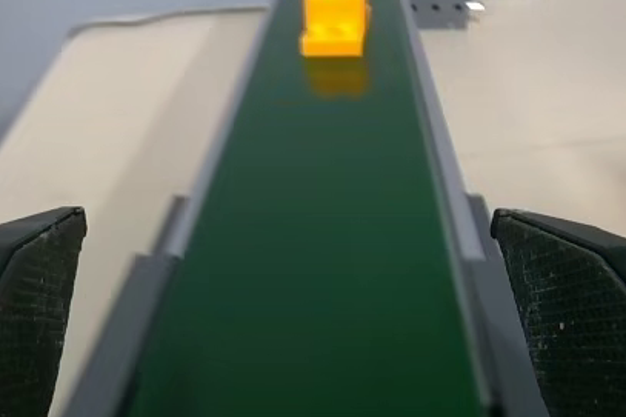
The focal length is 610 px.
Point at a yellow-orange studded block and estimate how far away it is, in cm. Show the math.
Location: (334, 5)
Endpoints: (303, 14), (368, 14)
Apparent span = 368 - 303 = 65 px
Real span ≈ 3.3 cm
Depth = focal length × real span / apparent span = 610 × 3.3 / 65 = 31.0 cm
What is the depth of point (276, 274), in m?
0.167
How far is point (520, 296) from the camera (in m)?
0.097
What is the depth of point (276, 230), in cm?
18.6
